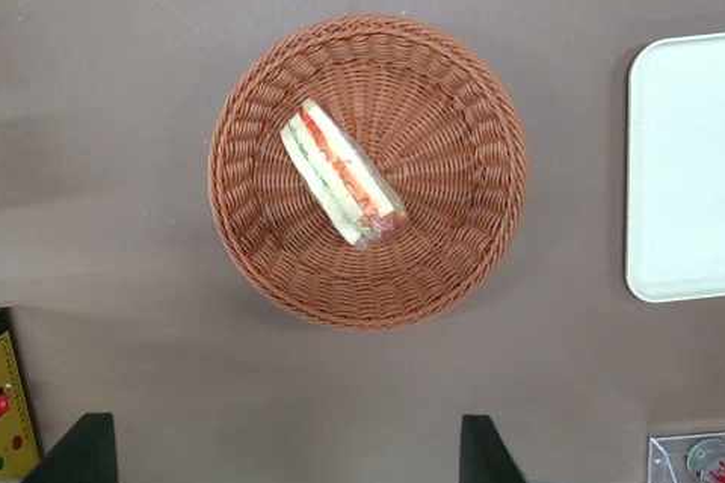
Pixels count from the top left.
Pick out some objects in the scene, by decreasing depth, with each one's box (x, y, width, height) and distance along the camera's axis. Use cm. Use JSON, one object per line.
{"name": "brown wicker basket", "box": [208, 15, 318, 316], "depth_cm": 56.1}
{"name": "plastic wrapped food", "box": [281, 100, 127, 149], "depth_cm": 47.8}

